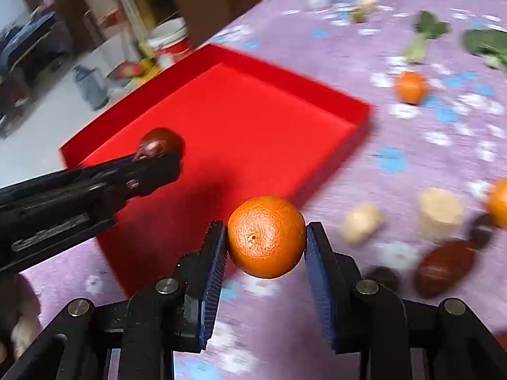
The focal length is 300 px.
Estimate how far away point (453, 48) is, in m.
0.317
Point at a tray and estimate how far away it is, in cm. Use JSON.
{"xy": [258, 118], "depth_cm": 29.6}
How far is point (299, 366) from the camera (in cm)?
14.3
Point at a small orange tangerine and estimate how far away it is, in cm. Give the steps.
Position in the image: (265, 235)
Opposite edges: (228, 239), (306, 234)
Apparent span = √((306 - 228)² + (239 - 234)²) = 78 px
Real span ≈ 3.0 cm
Depth = focal length · real span / apparent span = 300 · 3.0 / 78 = 11.5 cm
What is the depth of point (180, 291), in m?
0.074
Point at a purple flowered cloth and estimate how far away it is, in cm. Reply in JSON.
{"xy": [478, 290], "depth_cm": 14.1}
